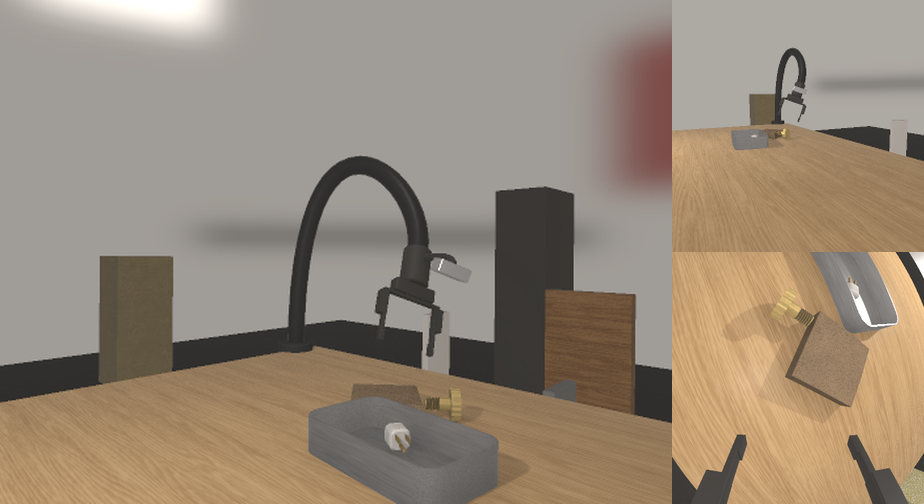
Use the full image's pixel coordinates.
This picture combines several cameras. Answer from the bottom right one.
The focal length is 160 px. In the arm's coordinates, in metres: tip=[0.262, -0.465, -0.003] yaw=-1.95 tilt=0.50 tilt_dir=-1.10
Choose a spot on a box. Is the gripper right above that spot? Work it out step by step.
Box: at (829, 360)
Going straight down, the gripper lands at: (776, 423)
Error right in the picture ≈ 0.065 m
Error up in the picture ≈ 0.087 m
Picture right, in the arm's axes = (cos(yaw), sin(yaw)) = (cos(-1.95), sin(-1.95)) = (-0.370, -0.929)
Picture up, in the arm's axes = (-sin(yaw), cos(yaw)) = (0.929, -0.370)
Move = error right * picture right + error up * picture up = 0.065 * (-0.370, -0.929) + 0.087 * (0.929, -0.370) = (0.057, -0.093) m
Goal = tip + move = (0.262, -0.465) + (0.057, -0.093) = (0.319, -0.558) m
Distance to move = sqrt(0.057^2 + (-0.093)^2) = 0.109 m
Lined up (within 0.02 m)? 0.109 >= 0.02, so no
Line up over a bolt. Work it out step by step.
Bolt: at (792, 309)
Going straight down, the gripper lands at: (776, 423)
Error right in the picture ≈ 0.009 m
Error up in the picture ≈ 0.150 m
Picture right, in the arm's axes = (cos(yaw), sin(yaw)) = (cos(-1.95), sin(-1.95)) = (-0.370, -0.929)
Picture up, in the arm's axes = (-sin(yaw), cos(yaw)) = (0.929, -0.370)
Move = error right * picture right + error up * picture up = 0.009 * (-0.370, -0.929) + 0.150 * (0.929, -0.370) = (0.136, -0.064) m
Goal = tip + move = (0.262, -0.465) + (0.136, -0.064) = (0.398, -0.529) m
Distance to move = sqrt(0.136^2 + (-0.064)^2) = 0.150 m
Lined up to begin with (within 0.02 m)? 0.150 >= 0.02, so no
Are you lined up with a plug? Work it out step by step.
Plug: at (853, 288)
Going straight down, the gripper lands at: (776, 423)
Error right in the picture ≈ 0.124 m
Error up in the picture ≈ 0.229 m
Picture right, in the arm's axes = (cos(yaw), sin(yaw)) = (cos(-1.95), sin(-1.95)) = (-0.370, -0.929)
Picture up, in the arm's axes = (-sin(yaw), cos(yaw)) = (0.929, -0.370)
Move = error right * picture right + error up * picture up = 0.124 * (-0.370, -0.929) + 0.229 * (0.929, -0.370) = (0.167, -0.200) m
Goal = tip + move = (0.262, -0.465) + (0.167, -0.200) = (0.429, -0.665) m
Distance to move = sqrt(0.167^2 + (-0.200)^2) = 0.261 m
Lined up (within 0.02 m)? 0.261 >= 0.02, so no
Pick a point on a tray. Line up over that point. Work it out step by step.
Tray: at (867, 280)
Going straight down, the gripper lands at: (776, 423)
Error right in the picture ≈ 0.199 m
Error up in the picture ≈ 0.300 m
Picture right, in the arm's axes = (cos(yaw), sin(yaw)) = (cos(-1.95), sin(-1.95)) = (-0.370, -0.929)
Picture up, in the arm's axes = (-sin(yaw), cos(yaw)) = (0.929, -0.370)
Move = error right * picture right + error up * picture up = 0.199 * (-0.370, -0.929) + 0.300 * (0.929, -0.370) = (0.205, -0.296) m
Goal = tip + move = (0.262, -0.465) + (0.205, -0.296) = (0.467, -0.761) m
Distance to move = sqrt(0.205^2 + (-0.296)^2) = 0.360 m
Lined up to begin with (within 0.02 m)? 0.360 >= 0.02, so no
